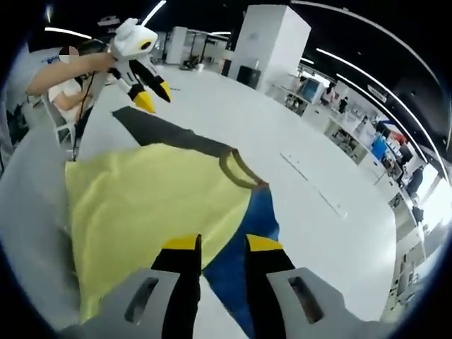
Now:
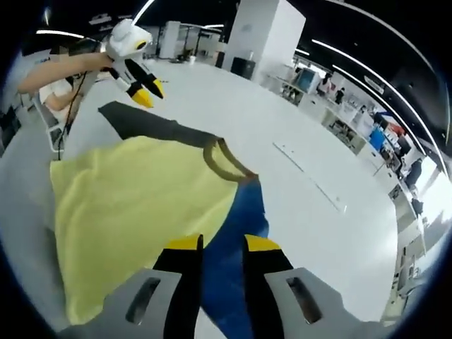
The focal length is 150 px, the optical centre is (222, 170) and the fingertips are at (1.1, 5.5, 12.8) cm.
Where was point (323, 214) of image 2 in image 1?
[325, 220]
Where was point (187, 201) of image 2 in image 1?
[206, 206]
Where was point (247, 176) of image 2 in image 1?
[258, 185]
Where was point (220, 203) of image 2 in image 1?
[236, 208]
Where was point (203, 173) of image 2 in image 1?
[220, 180]
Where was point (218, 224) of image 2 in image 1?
[234, 229]
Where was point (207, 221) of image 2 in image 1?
[224, 225]
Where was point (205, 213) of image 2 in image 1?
[222, 218]
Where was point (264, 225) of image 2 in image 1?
[275, 231]
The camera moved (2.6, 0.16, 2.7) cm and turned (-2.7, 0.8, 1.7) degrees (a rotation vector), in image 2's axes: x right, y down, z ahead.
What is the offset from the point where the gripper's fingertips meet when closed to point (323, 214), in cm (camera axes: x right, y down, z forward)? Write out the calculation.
In image 1: (325, 220)
Lens distortion: too large to triangulate
Depth ≈ 27.6 cm
Right of the camera ≈ 22.9 cm
Down from the camera ≈ 10.0 cm
Offset = (right, down, depth) - fingertips = (22.9, 10.0, 27.6) - (1.1, 5.5, 12.8) = (21.8, 4.5, 14.8) cm
Between the fingers? no
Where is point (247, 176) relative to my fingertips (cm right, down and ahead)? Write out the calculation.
In image 1: (258, 185)
Lens distortion: small
Corrected for the turn = (258, 185) rotated by (2.7, -0.8, -1.7) degrees = (256, 177)
Shift in x = 256 - 247 = 9 px, too small to triangulate
Depth ≈ 29.5 cm
Right of the camera = (x - centre x) × depth / focal length = (247 - 222) × 29.5 / 150 = 4.9 cm
Down from the camera = (y - centre y) × depth / focal length = (176 - 170) × 29.5 / 150 = 1.2 cm
Offset = (right, down, depth) - fingertips = (4.9, 1.2, 29.5) - (1.1, 5.5, 12.8) = (3.8, -4.3, 16.7) cm
Between the fingers? no
